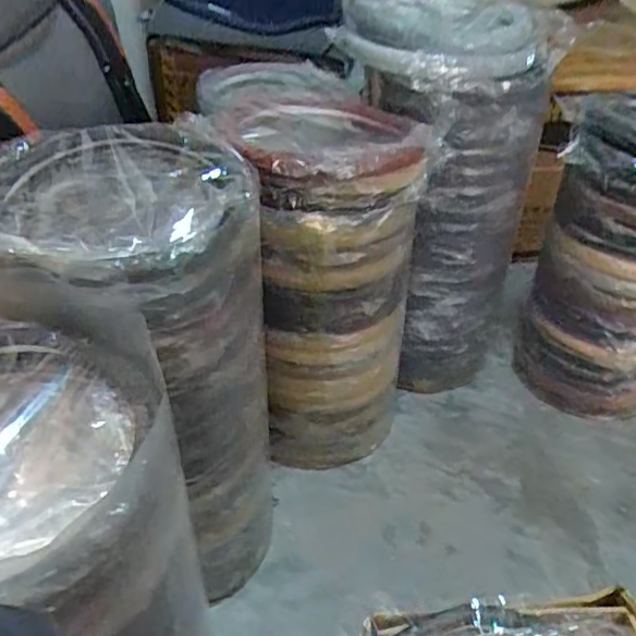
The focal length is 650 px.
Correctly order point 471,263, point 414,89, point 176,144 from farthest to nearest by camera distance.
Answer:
point 471,263, point 414,89, point 176,144

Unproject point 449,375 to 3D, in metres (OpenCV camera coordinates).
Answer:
(0.330, 0.144, 1.632)

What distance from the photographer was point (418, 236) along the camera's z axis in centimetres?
134.5

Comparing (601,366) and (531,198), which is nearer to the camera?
(601,366)

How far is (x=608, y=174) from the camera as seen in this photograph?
1289 millimetres

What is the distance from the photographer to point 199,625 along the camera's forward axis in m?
0.706

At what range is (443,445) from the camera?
4.934 ft

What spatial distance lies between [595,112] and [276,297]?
75.3cm

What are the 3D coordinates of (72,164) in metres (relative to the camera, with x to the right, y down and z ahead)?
(-0.390, -0.243, 1.032)

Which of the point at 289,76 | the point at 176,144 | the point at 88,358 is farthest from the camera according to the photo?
the point at 289,76

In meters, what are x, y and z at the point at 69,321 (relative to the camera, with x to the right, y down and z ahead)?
(-0.297, 0.005, 0.776)

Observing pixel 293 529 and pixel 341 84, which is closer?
pixel 293 529

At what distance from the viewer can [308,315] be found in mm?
1226

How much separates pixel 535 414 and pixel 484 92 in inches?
29.79

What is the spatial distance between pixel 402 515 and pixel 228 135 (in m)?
0.858

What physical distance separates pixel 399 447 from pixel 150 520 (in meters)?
0.956

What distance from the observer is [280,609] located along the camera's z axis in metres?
1.244

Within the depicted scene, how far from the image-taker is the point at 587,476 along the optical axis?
1.449 m

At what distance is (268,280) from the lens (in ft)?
3.857

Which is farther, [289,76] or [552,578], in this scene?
[289,76]

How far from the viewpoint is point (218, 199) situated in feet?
2.803

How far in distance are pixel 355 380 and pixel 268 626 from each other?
498 mm

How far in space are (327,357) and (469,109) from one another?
538 millimetres
